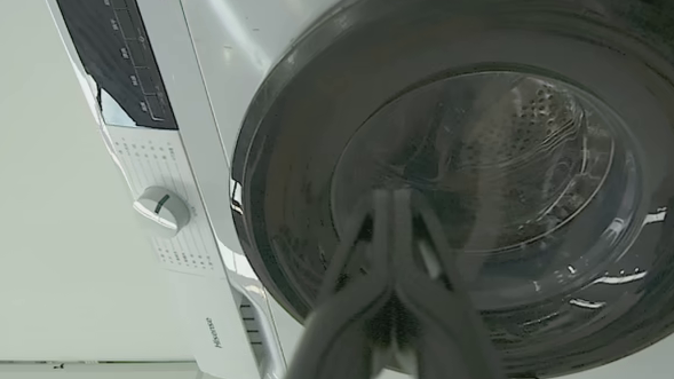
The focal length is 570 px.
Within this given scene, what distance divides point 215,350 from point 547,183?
0.465 meters

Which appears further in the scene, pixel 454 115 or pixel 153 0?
pixel 454 115

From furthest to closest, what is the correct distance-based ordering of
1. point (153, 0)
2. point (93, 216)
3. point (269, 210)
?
point (93, 216), point (269, 210), point (153, 0)

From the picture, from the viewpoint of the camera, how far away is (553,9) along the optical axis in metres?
0.388

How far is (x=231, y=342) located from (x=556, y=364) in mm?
392

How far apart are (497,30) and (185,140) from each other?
306 millimetres

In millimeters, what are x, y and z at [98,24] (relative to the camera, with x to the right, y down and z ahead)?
(-204, -142, 501)

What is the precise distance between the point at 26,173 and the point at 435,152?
110.0 centimetres

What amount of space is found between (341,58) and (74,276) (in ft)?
4.292

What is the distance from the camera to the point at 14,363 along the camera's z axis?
1703 mm

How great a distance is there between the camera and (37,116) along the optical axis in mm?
1243

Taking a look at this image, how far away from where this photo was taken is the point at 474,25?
40.5 centimetres

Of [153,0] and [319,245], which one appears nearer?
[153,0]

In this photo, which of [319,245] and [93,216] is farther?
[93,216]

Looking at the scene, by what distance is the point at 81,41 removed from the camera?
1.698 feet

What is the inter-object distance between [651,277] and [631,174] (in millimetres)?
110

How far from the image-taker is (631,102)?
0.442 meters

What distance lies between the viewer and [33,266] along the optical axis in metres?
1.501

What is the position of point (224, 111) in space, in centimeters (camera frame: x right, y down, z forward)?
(-10.2, -7.1, 52.4)

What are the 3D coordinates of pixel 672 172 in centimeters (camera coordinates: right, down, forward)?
(29.1, -1.5, 47.0)

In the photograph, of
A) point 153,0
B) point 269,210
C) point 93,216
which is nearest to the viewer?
point 153,0

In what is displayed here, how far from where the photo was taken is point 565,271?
621 millimetres

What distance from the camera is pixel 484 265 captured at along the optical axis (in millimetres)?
651
